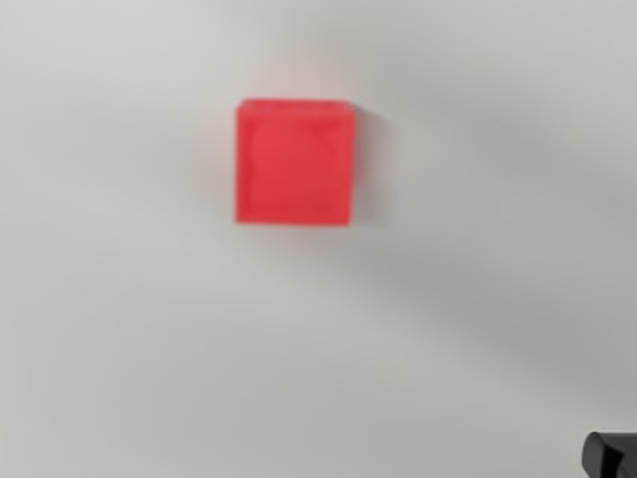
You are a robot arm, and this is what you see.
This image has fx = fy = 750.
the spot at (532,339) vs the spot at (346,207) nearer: the spot at (346,207)
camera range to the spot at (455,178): 0.40m
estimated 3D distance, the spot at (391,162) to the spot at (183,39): 0.12m
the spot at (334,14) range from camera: 0.38m
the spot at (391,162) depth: 0.40m
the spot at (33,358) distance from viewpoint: 0.42m
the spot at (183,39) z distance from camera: 0.38m
